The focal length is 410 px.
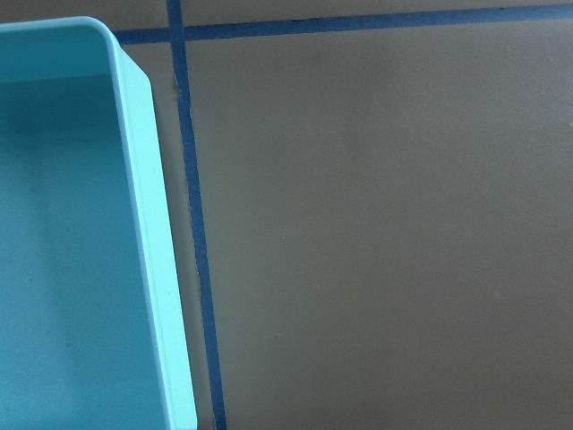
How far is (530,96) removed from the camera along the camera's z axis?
32.9cm

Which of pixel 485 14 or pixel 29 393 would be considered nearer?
pixel 485 14

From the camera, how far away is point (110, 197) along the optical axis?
32.1cm

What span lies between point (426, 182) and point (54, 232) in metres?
0.298

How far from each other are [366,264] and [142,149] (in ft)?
0.650

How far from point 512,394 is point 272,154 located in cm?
30.6

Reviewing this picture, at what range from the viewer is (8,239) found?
0.322 meters

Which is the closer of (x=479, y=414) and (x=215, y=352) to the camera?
(x=215, y=352)

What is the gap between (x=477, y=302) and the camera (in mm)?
358

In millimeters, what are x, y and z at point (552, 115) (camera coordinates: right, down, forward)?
(214, -80, 333)

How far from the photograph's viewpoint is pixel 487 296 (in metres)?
0.357

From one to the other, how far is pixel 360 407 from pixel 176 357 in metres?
0.178

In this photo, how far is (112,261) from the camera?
0.330 metres

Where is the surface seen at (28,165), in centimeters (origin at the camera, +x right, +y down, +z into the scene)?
(-19.7, -3.7, 31.3)

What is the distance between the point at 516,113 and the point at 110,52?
0.980 ft

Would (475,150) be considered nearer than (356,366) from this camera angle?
Yes

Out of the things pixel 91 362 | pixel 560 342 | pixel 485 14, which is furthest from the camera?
pixel 560 342

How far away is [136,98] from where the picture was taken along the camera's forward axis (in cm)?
25.3

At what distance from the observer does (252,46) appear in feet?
1.020

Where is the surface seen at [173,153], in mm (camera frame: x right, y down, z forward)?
(-89, -47, 321)

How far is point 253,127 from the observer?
321mm

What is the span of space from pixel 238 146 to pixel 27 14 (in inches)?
7.00

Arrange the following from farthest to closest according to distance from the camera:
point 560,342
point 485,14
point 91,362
1. point 560,342
2. point 91,362
3. point 485,14
